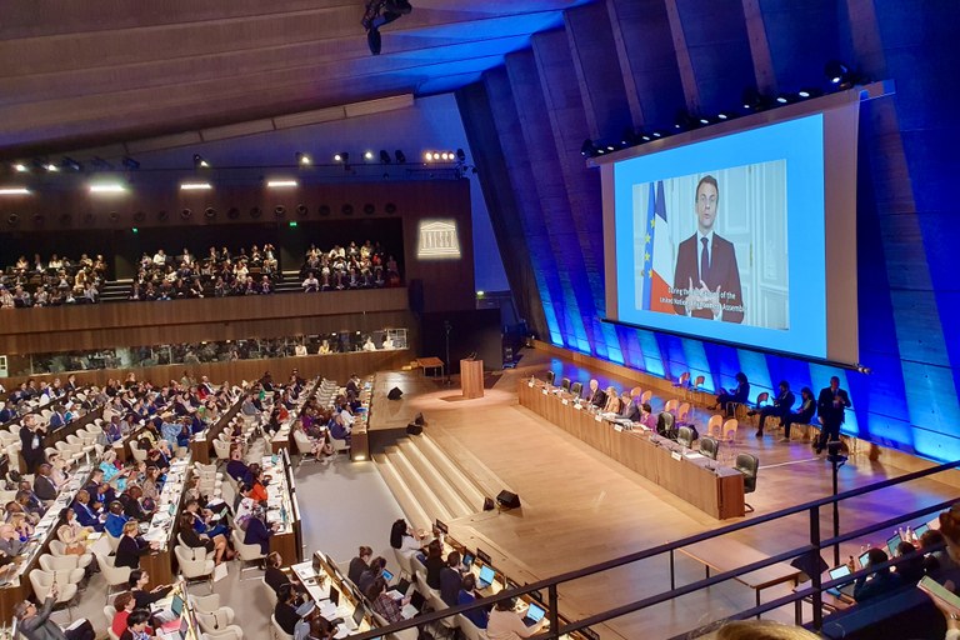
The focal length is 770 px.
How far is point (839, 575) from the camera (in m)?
5.477
